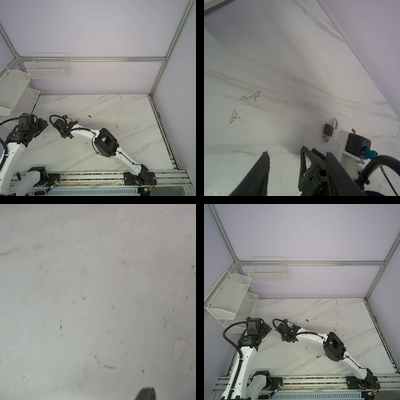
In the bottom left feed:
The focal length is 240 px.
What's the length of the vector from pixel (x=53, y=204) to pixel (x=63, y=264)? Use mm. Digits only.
33

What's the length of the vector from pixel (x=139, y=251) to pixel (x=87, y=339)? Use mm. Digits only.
51

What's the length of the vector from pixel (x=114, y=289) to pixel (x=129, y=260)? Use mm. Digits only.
16

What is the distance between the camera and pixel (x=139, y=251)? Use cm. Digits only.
12.9

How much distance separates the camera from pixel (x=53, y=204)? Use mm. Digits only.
151

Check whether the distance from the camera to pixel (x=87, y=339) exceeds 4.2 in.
Yes

